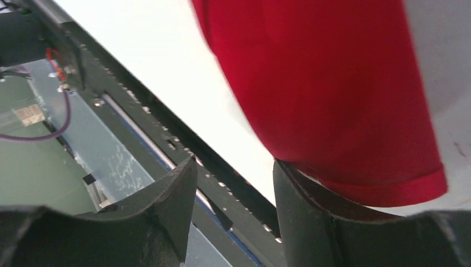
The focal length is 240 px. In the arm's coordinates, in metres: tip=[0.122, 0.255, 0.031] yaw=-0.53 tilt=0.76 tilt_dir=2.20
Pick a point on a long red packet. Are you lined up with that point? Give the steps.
Long red packet: pixel (316, 55)
Where the gripper would land if lowered straight down: (256, 144)
Offset right in the image: about 0.033 m
Offset up in the image: about 0.069 m
Image right, in the arm's axes = (cos(yaw), sin(yaw)) = (cos(-0.53), sin(-0.53)) = (0.863, -0.506)
Image up, in the arm's axes = (-sin(yaw), cos(yaw)) = (0.506, 0.863)
Move = offset right * image right + offset up * image up = 0.033 * (0.863, -0.506) + 0.069 * (0.506, 0.863) = (0.063, 0.043) m
Goal = tip + move = (0.122, 0.255) + (0.063, 0.043) = (0.185, 0.298) m
Distance to move = sqrt(0.063^2 + 0.043^2) = 0.076 m
Lined up (within 0.02 m)? 0.076 >= 0.02, so no
